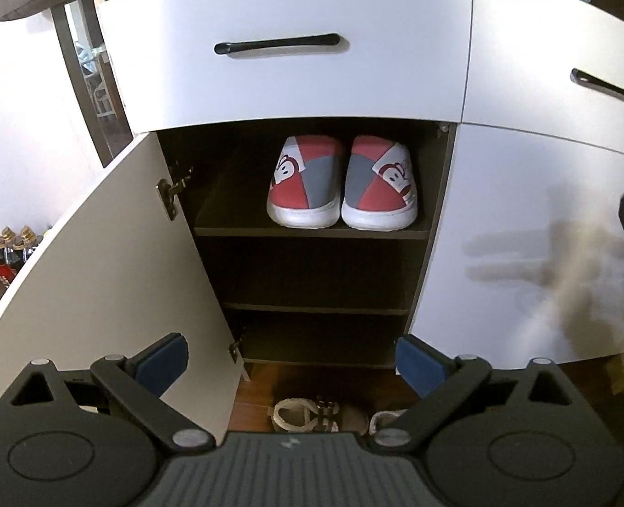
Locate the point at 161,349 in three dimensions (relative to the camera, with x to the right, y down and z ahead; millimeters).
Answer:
(-54, 34, 111)

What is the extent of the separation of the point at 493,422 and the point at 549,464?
17 mm

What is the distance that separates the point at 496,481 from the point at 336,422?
84.1 cm

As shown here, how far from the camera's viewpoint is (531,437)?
5.1 centimetres

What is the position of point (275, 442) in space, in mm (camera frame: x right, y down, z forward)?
(-7, 36, 59)

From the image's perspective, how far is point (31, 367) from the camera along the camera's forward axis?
71mm

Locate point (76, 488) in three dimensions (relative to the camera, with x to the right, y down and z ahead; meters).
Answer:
(-0.039, 0.040, 0.037)

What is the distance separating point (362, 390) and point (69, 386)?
86.6cm

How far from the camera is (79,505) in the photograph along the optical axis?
3.4cm

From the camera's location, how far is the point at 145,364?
0.10 m

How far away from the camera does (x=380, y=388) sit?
85.0cm

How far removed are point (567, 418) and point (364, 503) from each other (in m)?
0.05

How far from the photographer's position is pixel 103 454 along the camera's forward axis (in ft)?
0.15

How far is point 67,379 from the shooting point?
0.07m

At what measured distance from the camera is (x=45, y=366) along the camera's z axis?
0.07m

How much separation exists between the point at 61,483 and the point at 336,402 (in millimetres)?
871

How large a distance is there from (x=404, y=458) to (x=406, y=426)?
1.2 cm

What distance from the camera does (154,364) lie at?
10.6 cm
